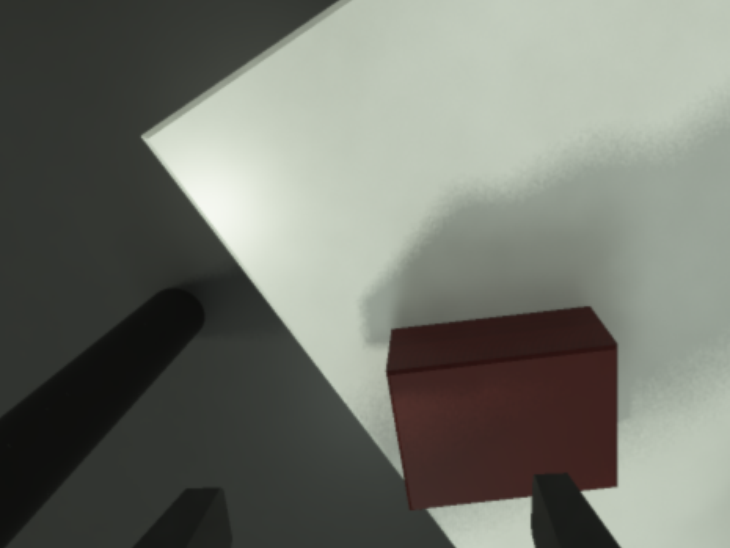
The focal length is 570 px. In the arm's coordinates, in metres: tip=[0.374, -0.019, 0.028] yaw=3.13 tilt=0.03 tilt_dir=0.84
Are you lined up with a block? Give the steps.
Block: pixel (504, 405)
Going straight down, the gripper lands at: (396, 361)
Gap right in the image: about 0.032 m
Gap up in the image: about 0.000 m
Image right, in the arm's axes = (cos(yaw), sin(yaw)) = (cos(3.13), sin(3.13)) = (-1.000, 0.012)
Image up, in the arm's axes = (-sin(yaw), cos(yaw)) = (-0.012, -1.000)
Move = gap right * image right + gap up * image up = 0.032 * (-1.000, 0.012) + 0.000 * (-0.012, -1.000) = (-0.032, 0.000) m
Target = tip + move = (0.374, -0.019) + (-0.032, 0.000) = (0.342, -0.019) m
Distance to move = sqrt((-0.032)^2 + 0.000^2) = 0.032 m
Lined up (within 0.02 m)? 0.032 >= 0.02, so no
